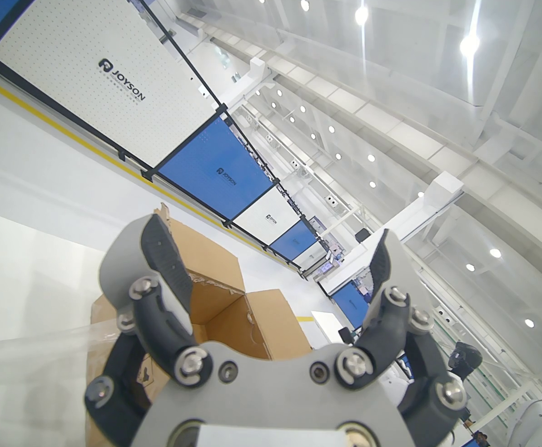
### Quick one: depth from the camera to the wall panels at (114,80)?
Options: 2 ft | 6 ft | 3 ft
6 ft

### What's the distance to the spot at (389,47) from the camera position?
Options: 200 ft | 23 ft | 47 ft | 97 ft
23 ft

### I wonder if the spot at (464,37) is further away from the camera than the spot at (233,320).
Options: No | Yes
Yes

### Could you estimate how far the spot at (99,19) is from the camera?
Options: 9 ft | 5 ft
5 ft

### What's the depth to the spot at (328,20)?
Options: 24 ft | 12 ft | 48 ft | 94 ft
24 ft

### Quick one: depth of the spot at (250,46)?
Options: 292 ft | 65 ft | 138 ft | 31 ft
31 ft

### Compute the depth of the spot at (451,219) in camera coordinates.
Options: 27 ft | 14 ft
27 ft

